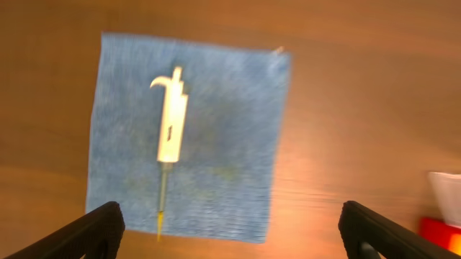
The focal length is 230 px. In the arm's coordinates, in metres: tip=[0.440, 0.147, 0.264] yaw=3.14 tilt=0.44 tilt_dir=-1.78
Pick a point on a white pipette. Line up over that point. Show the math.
White pipette: at (171, 129)
Spot straight below the gripper: (220, 146)
Error right in the image ≈ -0.072 m
Error up in the image ≈ 0.026 m
Image right, in the arm's axes = (cos(yaw), sin(yaw)) = (cos(3.14), sin(3.14)) = (-1.000, 0.002)
Image up, in the arm's axes = (-sin(yaw), cos(yaw)) = (-0.002, -1.000)
Move = error right × image right + error up × image up = -0.072 × (-1.000, 0.002) + 0.026 × (-0.002, -1.000) = (0.072, -0.026) m
New position = tip + move = (0.440, 0.147) + (0.072, -0.026) = (0.512, 0.121) m
Distance to move = √(0.072² + (-0.026)²) = 0.077 m
Lined up before the move (within 0.02 m)? 0.077 ≥ 0.02, so no
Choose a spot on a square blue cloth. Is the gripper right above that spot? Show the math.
Square blue cloth: at (230, 144)
Spot straight below the gripper: (220, 146)
Error right in the image ≈ 0.016 m
Error up in the image ≈ 0.003 m
Image right, in the arm's axes = (cos(yaw), sin(yaw)) = (cos(3.14), sin(3.14)) = (-1.000, 0.002)
Image up, in the arm's axes = (-sin(yaw), cos(yaw)) = (-0.002, -1.000)
Move = error right × image right + error up × image up = 0.016 × (-1.000, 0.002) + 0.003 × (-0.002, -1.000) = (-0.016, -0.003) m
New position = tip + move = (0.440, 0.147) + (-0.016, -0.003) = (0.424, 0.144) m
Distance to move = √((-0.016)² + (-0.003)²) = 0.016 m
Lined up (within 0.02 m)? 0.016 < 0.02, so yes
